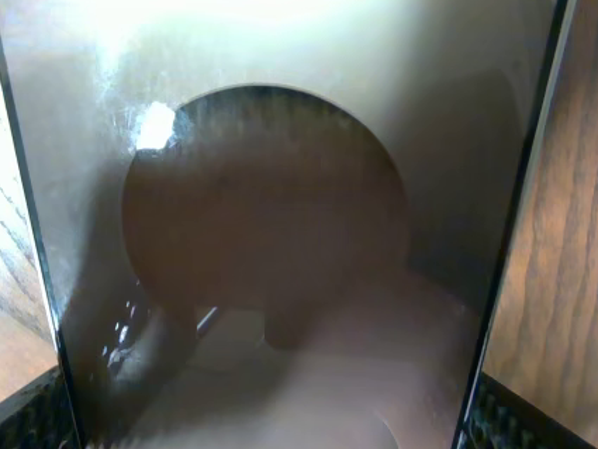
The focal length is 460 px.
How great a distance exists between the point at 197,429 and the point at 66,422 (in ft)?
0.08

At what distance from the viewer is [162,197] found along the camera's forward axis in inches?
2.99

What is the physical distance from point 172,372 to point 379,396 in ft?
0.13

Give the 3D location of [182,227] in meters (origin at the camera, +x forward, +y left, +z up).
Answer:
(0.077, 0.020, 0.000)

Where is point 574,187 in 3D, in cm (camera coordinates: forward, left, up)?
(18.5, -10.9, 1.4)

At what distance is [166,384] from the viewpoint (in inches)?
3.34

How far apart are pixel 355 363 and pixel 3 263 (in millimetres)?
153

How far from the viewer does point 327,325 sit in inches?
3.24

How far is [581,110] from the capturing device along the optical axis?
6.54 inches

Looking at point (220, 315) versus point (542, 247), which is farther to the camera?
point (542, 247)

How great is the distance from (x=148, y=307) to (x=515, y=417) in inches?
2.48

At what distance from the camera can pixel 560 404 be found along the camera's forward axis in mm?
271

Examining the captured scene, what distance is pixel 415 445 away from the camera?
88mm

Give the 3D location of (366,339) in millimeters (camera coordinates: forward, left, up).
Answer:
(83, -12, -21)

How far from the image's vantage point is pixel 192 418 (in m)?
0.09

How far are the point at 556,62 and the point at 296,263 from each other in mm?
129

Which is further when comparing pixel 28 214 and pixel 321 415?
pixel 28 214

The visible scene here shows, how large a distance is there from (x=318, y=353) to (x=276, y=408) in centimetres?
1.5

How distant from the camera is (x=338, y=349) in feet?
0.27

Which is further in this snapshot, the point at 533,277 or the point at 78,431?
the point at 533,277

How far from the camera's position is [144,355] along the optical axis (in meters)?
0.08

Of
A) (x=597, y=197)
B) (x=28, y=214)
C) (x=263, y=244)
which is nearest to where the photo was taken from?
(x=263, y=244)

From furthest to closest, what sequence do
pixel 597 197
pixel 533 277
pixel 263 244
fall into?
pixel 533 277
pixel 597 197
pixel 263 244
